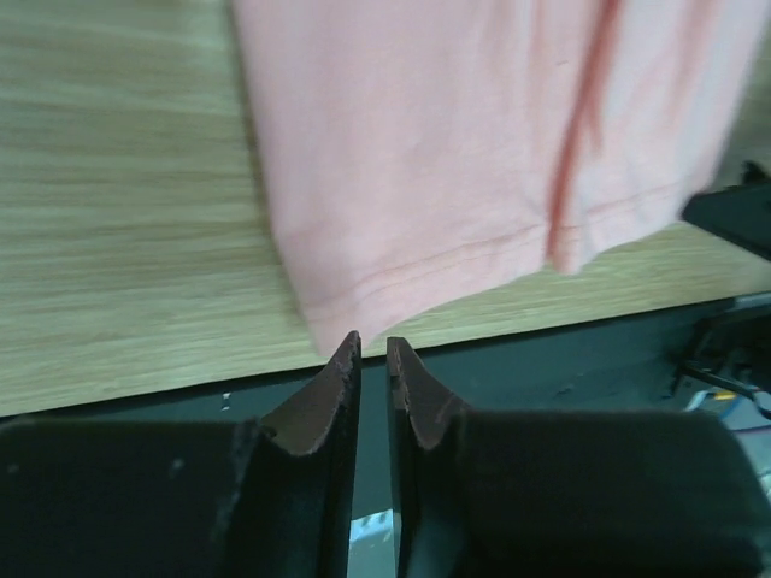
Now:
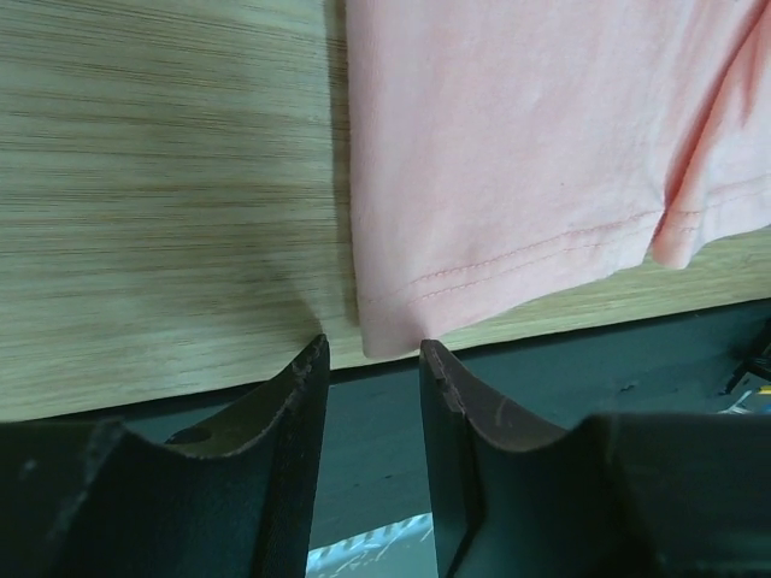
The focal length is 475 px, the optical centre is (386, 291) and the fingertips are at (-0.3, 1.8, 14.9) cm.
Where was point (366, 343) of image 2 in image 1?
[316, 345]
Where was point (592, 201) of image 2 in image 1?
[480, 219]
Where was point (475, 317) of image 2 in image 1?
[392, 320]
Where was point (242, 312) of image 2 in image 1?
[192, 322]
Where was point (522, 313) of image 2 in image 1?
[441, 321]
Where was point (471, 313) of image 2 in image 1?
[388, 316]
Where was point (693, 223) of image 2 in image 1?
[575, 235]
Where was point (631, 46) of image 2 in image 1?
[485, 100]
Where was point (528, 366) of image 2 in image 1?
[457, 369]
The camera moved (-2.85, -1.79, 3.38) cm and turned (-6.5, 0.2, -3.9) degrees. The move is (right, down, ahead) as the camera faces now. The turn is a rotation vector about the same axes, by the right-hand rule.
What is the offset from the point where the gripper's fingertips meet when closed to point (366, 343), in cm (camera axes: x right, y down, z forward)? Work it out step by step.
Match in image 1: (316, 345)
Lens distortion: small
Corrected for the turn = (316, 345) rotated by (6.5, -0.2, 3.9) degrees = (313, 286)
Disparity in y = 286 - 343 = -57 px
Pixels from centre = 286 - 291 = -5 px
Depth = (focal length · move down - pixels from centre · move ahead) / disparity = (475 · (-1.79) - (-5) · 3.38) / (-57) = (-850.25 - (-16.9)) / (-57) = -833.35 / (-57) = 14.6 cm
Right of the camera = (x - centre x) · depth / focal length = (366 - 386) · 14.6 / 475 = -0.6 cm
Down from the camera = (y - centre y) · depth / focal length = (343 - 291) · 14.6 / 475 = 1.6 cm
From the fingertips = (right, down, depth) - fingertips = (-0.6, 1.6, 14.6) - (-0.3, 1.8, 14.9) = (-0.3, -0.2, -0.3) cm
Between the fingers? yes
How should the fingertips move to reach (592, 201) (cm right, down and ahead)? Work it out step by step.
Match in image 1: (480, 219)
Lens distortion: small
Corrected for the turn = (480, 219) rotated by (6.5, -0.2, 3.9) degrees = (487, 170)
Disparity in x = 487 - 592 = -105 px
Pixels from centre = 487 - 386 = 101 px
Depth = (focal length · move right - pixels from centre · move ahead) / disparity = (475 · (-2.85) - 101 · 3.38) / (-105) = (-1353.75 - 341.38) / (-105) = -1695.13 / (-105) = 16.1 cm
Right of the camera = (x - centre x) · depth / focal length = (592 - 386) · 16.1 / 475 = 7.0 cm
Down from the camera = (y - centre y) · depth / focal length = (201 - 291) · 16.1 / 475 = -3.1 cm
From the fingertips = (right, down, depth) - fingertips = (7.0, -3.1, 16.1) - (-0.3, 1.8, 14.9) = (7.3, -4.9, 1.2) cm
Between the fingers? no
